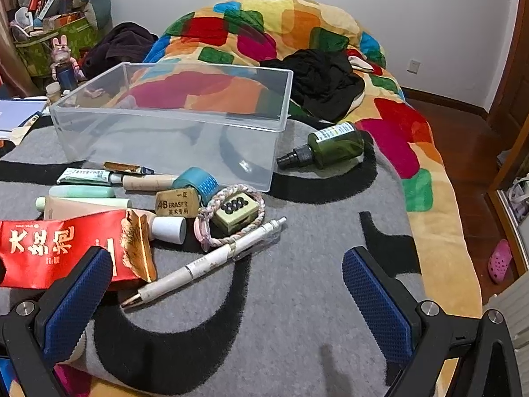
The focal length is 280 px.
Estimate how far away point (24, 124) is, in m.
0.726
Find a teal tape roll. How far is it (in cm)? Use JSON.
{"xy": [195, 180], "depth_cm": 22.1}
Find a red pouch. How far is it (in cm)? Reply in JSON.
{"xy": [54, 251], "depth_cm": 16.4}
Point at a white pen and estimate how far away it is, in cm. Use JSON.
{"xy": [209, 264], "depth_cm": 18.8}
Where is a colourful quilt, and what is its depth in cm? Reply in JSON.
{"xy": [275, 28], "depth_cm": 83.1}
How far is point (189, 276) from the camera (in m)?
0.180
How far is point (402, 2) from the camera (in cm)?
124.2
